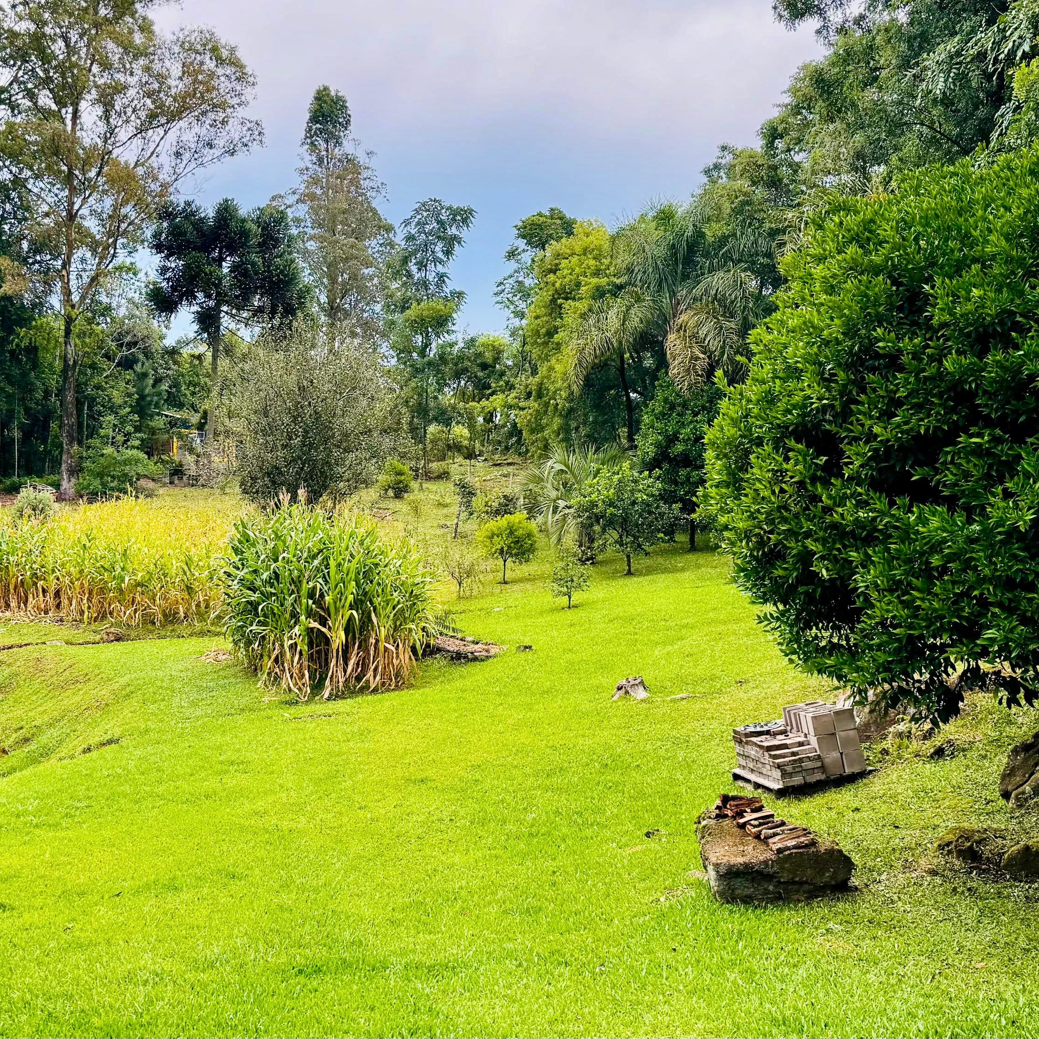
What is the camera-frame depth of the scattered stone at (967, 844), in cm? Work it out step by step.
Opposite edges: (937, 842), (1004, 849)
Real span across the view ≈ 33.7 cm
Span in pixels = √((1004 − 937)² + (849 − 842)²) = 67 px
Focal length ≈ 980 px
Distance = focal length × real span ÷ span in pixels = 980 × 33.7 ÷ 67 = 492.9 cm
